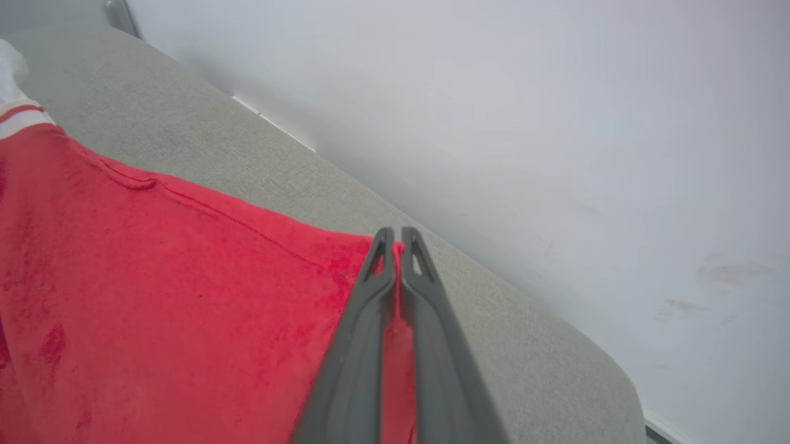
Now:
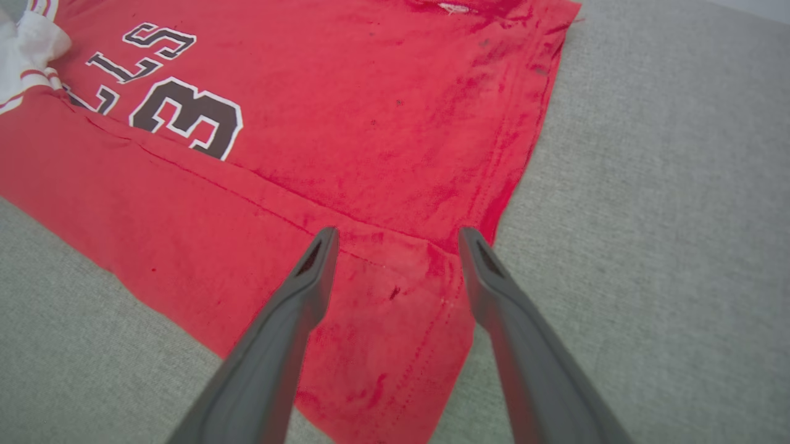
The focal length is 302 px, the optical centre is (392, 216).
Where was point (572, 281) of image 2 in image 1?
out of view
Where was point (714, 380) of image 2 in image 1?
out of view
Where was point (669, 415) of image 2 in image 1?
out of view
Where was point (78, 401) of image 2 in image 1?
out of view
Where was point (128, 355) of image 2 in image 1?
out of view
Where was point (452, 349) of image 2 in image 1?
out of view
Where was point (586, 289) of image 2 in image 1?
out of view
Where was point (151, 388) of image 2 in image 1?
out of view
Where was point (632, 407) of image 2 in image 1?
out of view
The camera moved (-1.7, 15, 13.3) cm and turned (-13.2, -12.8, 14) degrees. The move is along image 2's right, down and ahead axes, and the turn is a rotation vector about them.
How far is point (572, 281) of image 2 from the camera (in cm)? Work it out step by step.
Same point in image 1: out of view, so can't triangulate
Depth by eye ≈ 13.1 cm
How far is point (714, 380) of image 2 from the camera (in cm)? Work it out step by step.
Same point in image 1: out of view, so can't triangulate
Depth by eye ≈ 11.4 cm
